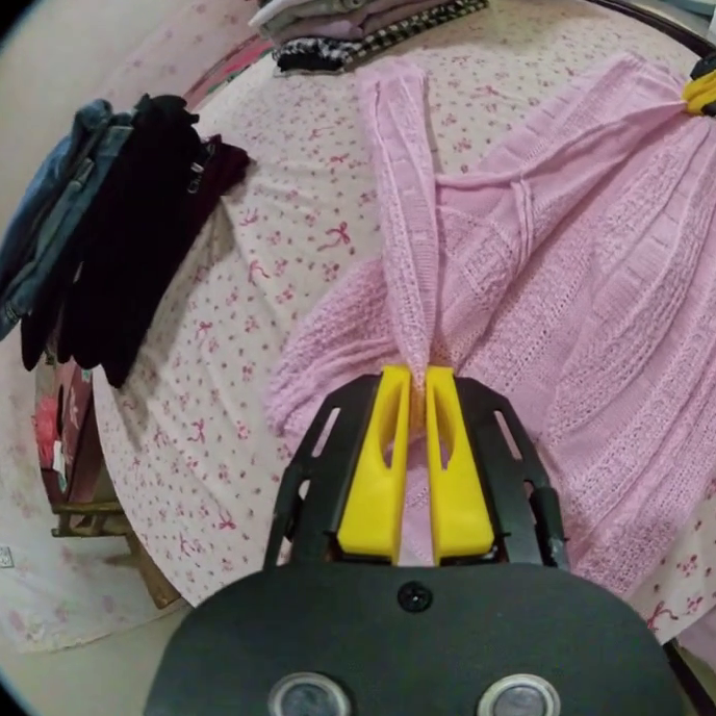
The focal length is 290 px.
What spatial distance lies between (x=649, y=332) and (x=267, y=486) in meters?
0.32

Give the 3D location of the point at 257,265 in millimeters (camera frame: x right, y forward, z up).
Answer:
(-117, 321, 103)

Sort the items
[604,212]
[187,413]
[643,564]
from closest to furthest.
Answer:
[643,564]
[604,212]
[187,413]

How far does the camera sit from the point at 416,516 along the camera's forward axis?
0.20 m

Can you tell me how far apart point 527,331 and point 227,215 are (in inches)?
16.39

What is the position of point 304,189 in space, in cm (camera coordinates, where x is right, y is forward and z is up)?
(-7.1, 32.2, 19.9)

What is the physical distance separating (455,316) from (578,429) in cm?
10.9

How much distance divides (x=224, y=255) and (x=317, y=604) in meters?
0.40

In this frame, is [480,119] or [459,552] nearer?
[459,552]

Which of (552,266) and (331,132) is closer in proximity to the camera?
(552,266)

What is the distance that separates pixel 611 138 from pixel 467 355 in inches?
9.98

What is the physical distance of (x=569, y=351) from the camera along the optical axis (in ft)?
0.52

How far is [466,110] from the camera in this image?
25.2cm

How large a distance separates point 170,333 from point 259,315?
0.19 m

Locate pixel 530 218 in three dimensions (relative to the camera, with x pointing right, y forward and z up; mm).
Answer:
(118, 172, 103)

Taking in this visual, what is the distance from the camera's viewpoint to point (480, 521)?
0.06m

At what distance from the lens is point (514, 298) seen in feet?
0.60

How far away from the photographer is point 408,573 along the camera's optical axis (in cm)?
4.6

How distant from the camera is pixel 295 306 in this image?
282mm

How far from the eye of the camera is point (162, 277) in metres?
0.41

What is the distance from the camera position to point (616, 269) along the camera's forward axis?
0.413 ft

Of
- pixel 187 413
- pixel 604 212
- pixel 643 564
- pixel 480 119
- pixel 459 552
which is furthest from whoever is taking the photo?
pixel 187 413

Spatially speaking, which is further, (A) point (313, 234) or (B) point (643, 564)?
(A) point (313, 234)
